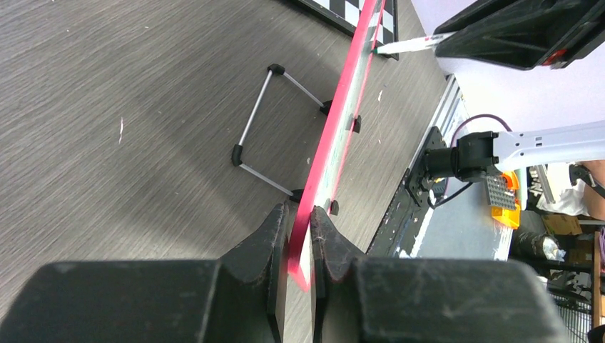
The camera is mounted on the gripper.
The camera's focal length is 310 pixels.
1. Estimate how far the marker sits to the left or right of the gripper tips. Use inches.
4 in to the right
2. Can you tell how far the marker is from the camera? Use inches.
10 in
